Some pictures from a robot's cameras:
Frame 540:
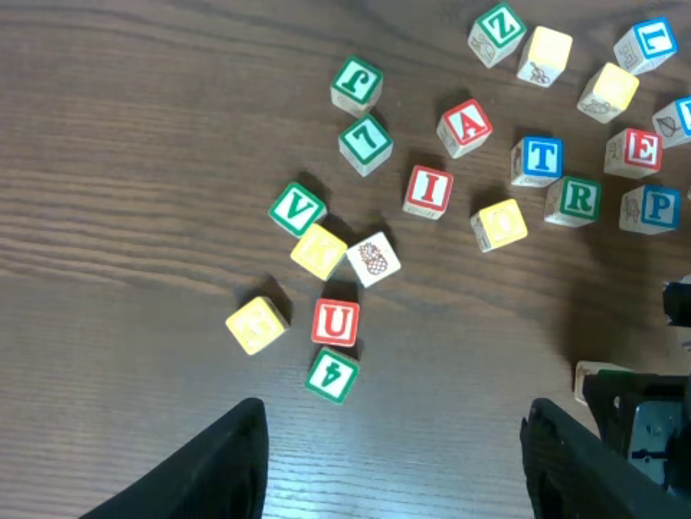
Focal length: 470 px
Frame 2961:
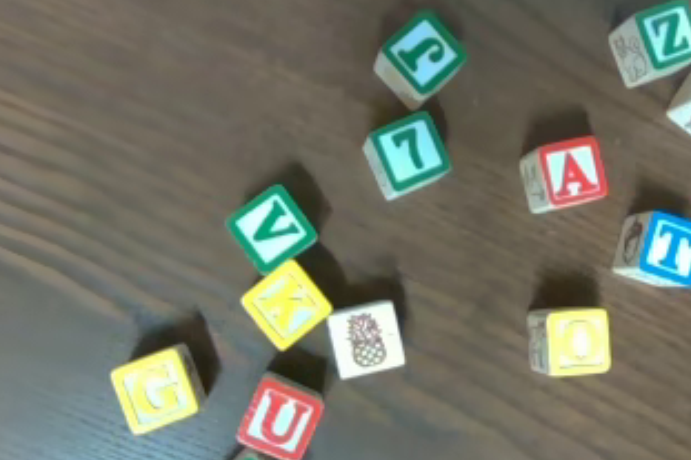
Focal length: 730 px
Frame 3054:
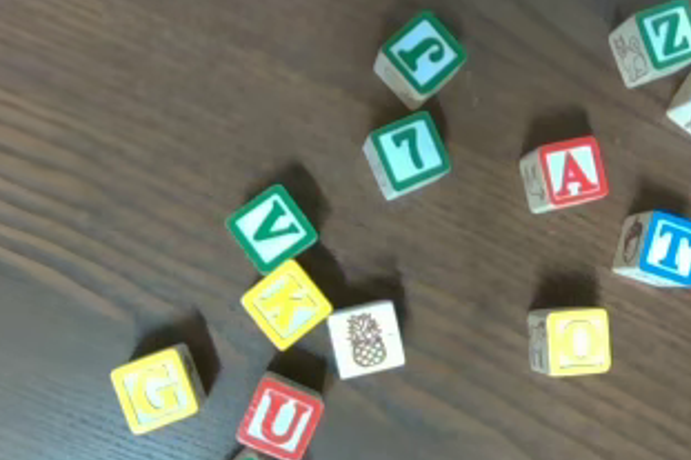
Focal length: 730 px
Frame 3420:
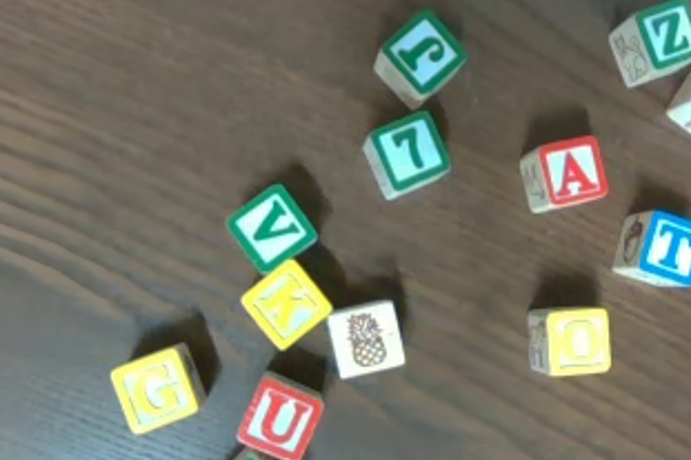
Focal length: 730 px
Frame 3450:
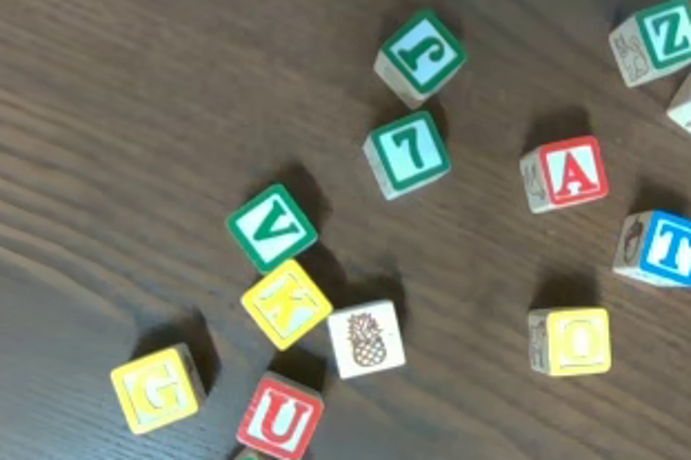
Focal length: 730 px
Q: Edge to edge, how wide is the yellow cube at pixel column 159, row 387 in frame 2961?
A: 0.034 m
